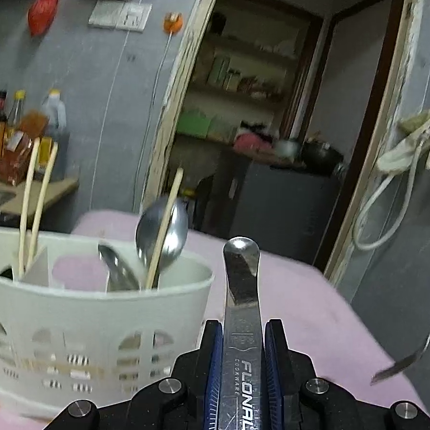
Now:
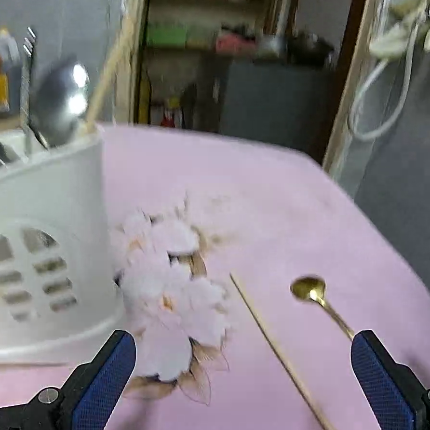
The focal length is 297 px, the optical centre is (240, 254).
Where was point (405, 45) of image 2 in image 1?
[410, 162]
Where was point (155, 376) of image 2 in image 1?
out of view
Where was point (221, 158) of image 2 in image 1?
hidden
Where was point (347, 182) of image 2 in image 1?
[346, 289]
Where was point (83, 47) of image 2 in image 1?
[124, 131]
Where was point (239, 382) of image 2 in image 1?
out of view
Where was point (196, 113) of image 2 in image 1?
[209, 206]
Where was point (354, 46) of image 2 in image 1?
[363, 160]
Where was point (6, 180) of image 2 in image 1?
[153, 298]
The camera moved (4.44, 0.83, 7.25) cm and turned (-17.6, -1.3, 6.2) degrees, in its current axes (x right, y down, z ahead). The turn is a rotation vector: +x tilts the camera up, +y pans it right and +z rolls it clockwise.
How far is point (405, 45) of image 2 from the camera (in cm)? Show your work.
In image 1: (410, 162)
Lens distortion: too large to triangulate
Depth by eye: about 59.0 cm
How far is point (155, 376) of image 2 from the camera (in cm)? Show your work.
In image 1: out of view, so can't triangulate
Depth by eye: about 15.5 cm
